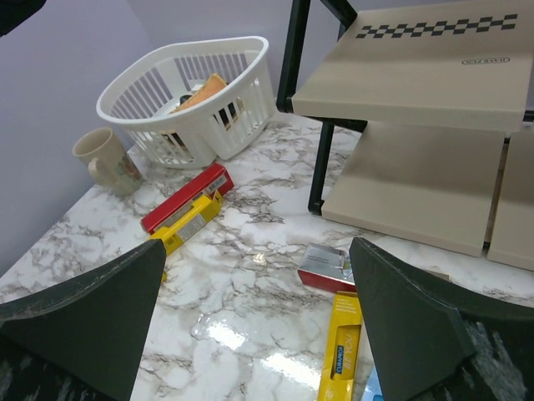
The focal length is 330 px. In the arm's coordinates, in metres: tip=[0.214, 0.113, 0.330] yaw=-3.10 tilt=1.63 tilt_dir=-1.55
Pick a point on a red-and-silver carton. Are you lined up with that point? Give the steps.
Red-and-silver carton: at (327, 266)
Going straight down, the gripper lands: below the picture
Error right in the picture ≈ 0.010 m
Error up in the picture ≈ 0.158 m
Picture right, in the arm's axes = (cos(yaw), sin(yaw)) = (cos(-3.10), sin(-3.10)) = (-0.999, -0.042)
Picture up, in the arm's axes = (-sin(yaw), cos(yaw)) = (0.042, -0.999)
Move = error right * picture right + error up * picture up = 0.010 * (-0.999, -0.042) + 0.158 * (0.042, -0.999) = (-0.003, -0.158) m
New position = tip + move = (0.214, 0.113) + (-0.003, -0.158) = (0.211, -0.045) m
Length of the move = sqrt((-0.003)^2 + (-0.158)^2) = 0.158 m
Lined up (within 0.02 m)? 0.158 >= 0.02, so no
